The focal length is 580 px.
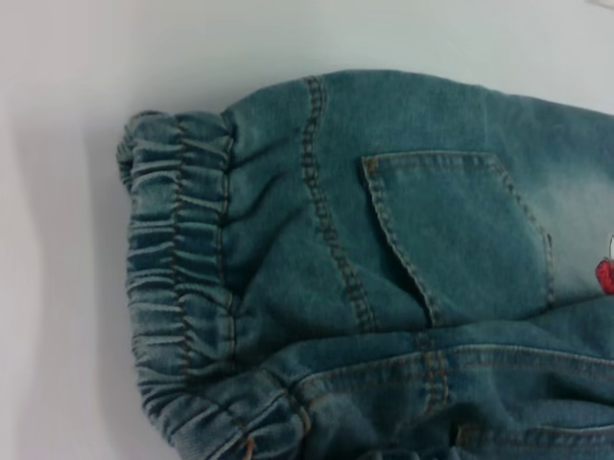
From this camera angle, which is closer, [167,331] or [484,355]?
[167,331]

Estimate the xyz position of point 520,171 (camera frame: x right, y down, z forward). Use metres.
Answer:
(0.137, -0.038, 0.366)

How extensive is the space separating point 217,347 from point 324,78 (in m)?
0.14

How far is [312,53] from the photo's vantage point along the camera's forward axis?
317mm

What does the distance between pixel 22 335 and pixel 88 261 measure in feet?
0.11

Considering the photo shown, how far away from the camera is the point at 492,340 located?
0.897 feet

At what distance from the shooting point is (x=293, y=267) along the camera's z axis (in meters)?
0.24

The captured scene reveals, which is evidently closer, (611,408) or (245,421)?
(245,421)

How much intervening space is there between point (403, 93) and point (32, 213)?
0.647 ft

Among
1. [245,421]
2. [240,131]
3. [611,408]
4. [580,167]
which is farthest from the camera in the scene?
[580,167]

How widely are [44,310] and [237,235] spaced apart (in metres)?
0.07

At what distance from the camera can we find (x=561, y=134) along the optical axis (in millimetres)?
405

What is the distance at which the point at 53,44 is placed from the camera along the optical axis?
238mm

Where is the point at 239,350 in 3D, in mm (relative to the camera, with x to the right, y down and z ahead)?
(-22, 43, 212)

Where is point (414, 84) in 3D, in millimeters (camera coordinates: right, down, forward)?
(63, -82, 323)

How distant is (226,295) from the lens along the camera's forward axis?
0.708 ft

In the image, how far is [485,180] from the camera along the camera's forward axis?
34.3 cm

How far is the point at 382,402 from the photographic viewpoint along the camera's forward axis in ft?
0.76

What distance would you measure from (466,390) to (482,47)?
25.8 cm

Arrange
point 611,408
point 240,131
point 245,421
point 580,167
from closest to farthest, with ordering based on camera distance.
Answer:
point 245,421 → point 240,131 → point 611,408 → point 580,167

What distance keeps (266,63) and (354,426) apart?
0.589 ft

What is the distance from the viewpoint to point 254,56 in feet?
0.96
